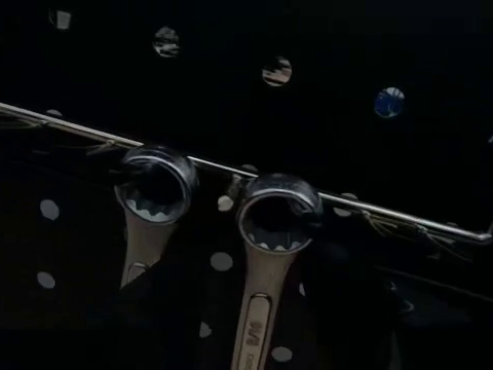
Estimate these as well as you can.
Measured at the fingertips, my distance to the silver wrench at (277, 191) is 3.2 centimetres.
